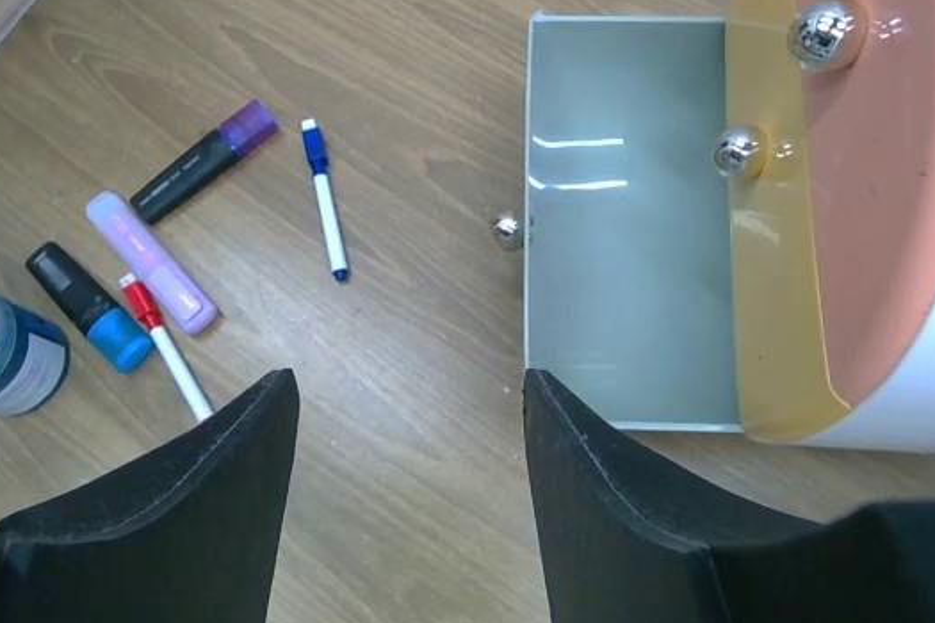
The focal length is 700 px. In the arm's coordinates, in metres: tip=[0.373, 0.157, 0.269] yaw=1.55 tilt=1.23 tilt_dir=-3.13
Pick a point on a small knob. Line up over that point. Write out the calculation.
Small knob: at (829, 31)
Spot straight below the gripper: (462, 490)
Offset right in the picture ≈ 0.126 m
Offset up in the picture ≈ 0.116 m
Picture right, in the arm's axes = (cos(yaw), sin(yaw)) = (cos(1.55), sin(1.55)) = (0.021, 1.000)
Picture up, in the arm's axes = (-sin(yaw), cos(yaw)) = (-1.000, 0.021)
Move = offset right · picture right + offset up · picture up = 0.126 · (0.021, 1.000) + 0.116 · (-1.000, 0.021) = (-0.113, 0.128) m
New position = tip + move = (0.373, 0.157) + (-0.113, 0.128) = (0.260, 0.285) m
Length of the move = √((-0.113)² + 0.128²) = 0.171 m
Lined up before the move (within 0.02 m)? 0.171 ≥ 0.02, so no
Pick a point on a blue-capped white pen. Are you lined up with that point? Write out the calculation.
Blue-capped white pen: at (310, 134)
Spot straight below the gripper: (462, 490)
Offset right in the picture ≈ -0.093 m
Offset up in the picture ≈ 0.222 m
Picture right, in the arm's axes = (cos(yaw), sin(yaw)) = (cos(1.55), sin(1.55)) = (0.021, 1.000)
Picture up, in the arm's axes = (-sin(yaw), cos(yaw)) = (-1.000, 0.021)
Move = offset right · picture right + offset up · picture up = -0.093 · (0.021, 1.000) + 0.222 · (-1.000, 0.021) = (-0.224, -0.088) m
New position = tip + move = (0.373, 0.157) + (-0.224, -0.088) = (0.149, 0.069) m
Length of the move = √((-0.224)² + (-0.088)²) = 0.241 m
Lined up (within 0.02 m)? 0.241 ≥ 0.02, so no
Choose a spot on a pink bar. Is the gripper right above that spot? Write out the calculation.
Pink bar: at (184, 299)
Spot straight below the gripper: (462, 490)
Offset right in the picture ≈ -0.163 m
Offset up in the picture ≈ 0.111 m
Picture right, in the arm's axes = (cos(yaw), sin(yaw)) = (cos(1.55), sin(1.55)) = (0.021, 1.000)
Picture up, in the arm's axes = (-sin(yaw), cos(yaw)) = (-1.000, 0.021)
Move = offset right · picture right + offset up · picture up = -0.163 · (0.021, 1.000) + 0.111 · (-1.000, 0.021) = (-0.114, -0.161) m
New position = tip + move = (0.373, 0.157) + (-0.114, -0.161) = (0.259, -0.004) m
Length of the move = √((-0.114)² + (-0.161)²) = 0.197 m
Lined up (within 0.02 m)? 0.197 ≥ 0.02, so no
